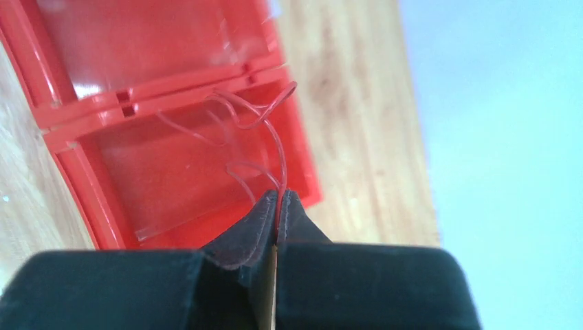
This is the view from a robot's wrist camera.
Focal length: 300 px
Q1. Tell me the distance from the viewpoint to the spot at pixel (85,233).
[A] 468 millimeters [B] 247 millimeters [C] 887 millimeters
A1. B

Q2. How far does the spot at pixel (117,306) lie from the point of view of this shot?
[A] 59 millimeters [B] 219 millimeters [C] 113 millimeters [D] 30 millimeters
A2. D

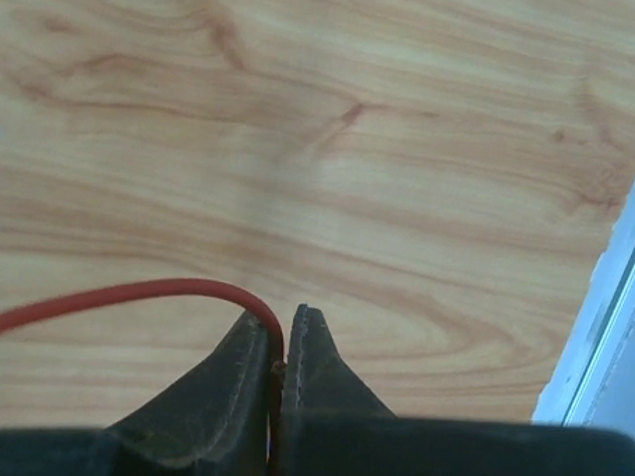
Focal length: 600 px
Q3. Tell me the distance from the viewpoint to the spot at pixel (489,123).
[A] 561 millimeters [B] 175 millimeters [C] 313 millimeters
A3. B

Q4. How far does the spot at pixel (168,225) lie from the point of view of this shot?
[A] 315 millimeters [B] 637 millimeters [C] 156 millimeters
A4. C

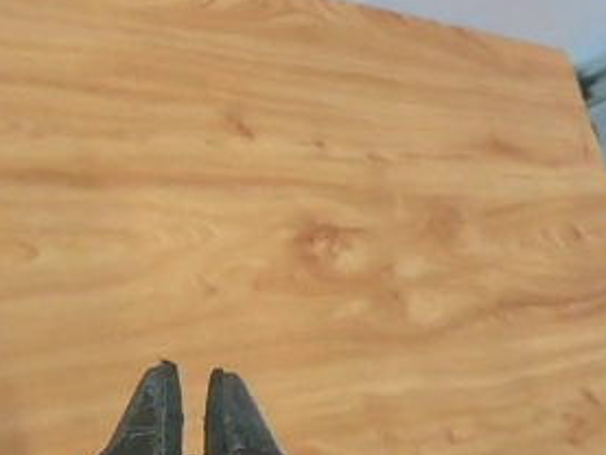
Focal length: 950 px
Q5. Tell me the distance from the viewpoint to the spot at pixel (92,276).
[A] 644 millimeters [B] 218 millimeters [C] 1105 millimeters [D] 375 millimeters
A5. D

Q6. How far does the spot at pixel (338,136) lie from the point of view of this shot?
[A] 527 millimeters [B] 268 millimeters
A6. A

